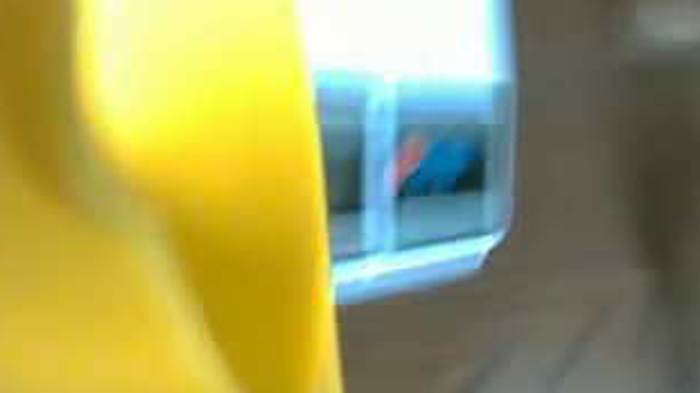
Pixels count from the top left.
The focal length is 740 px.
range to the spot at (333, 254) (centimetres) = 21.5
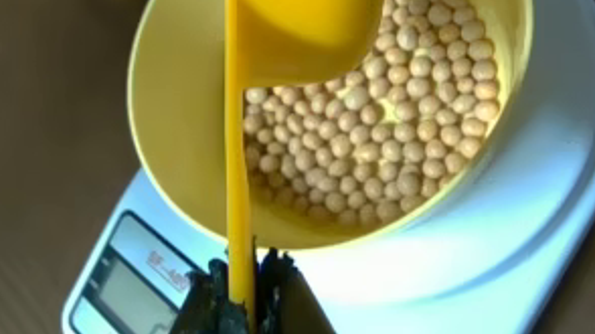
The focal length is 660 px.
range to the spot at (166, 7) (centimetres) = 21.2
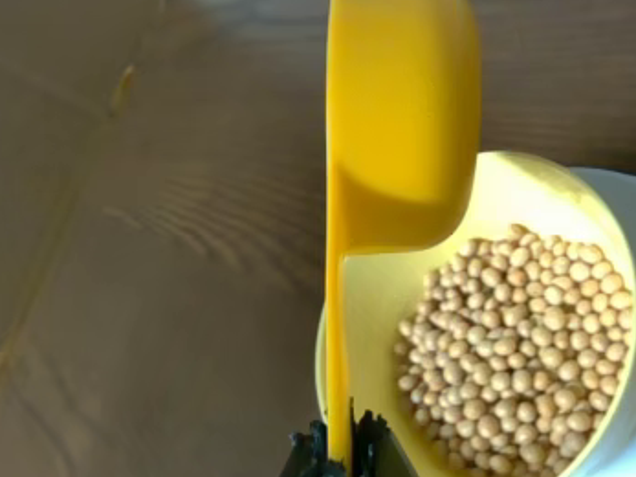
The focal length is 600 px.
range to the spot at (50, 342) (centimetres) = 72.3
